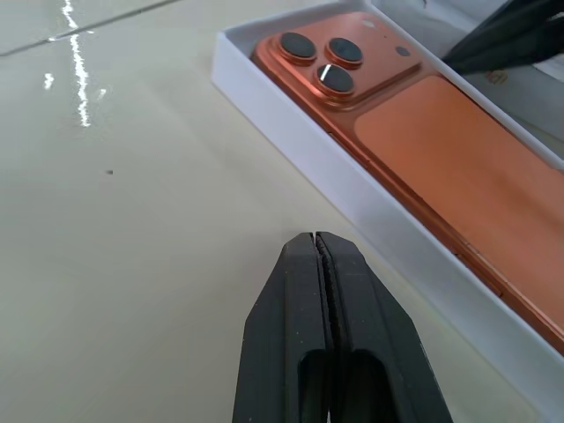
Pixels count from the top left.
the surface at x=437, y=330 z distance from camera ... 106 mm
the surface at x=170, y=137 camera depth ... 117 mm
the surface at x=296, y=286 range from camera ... 68 mm
